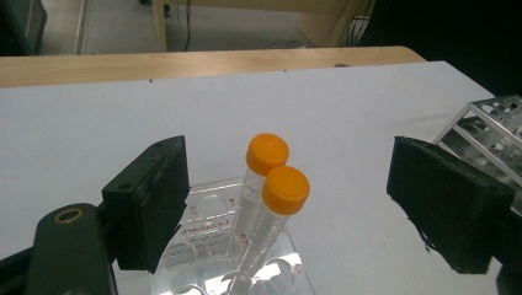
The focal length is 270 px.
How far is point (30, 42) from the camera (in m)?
1.244
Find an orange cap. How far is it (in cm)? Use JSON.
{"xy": [285, 192], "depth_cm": 11.7}
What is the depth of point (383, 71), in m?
0.482
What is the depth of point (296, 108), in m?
0.358
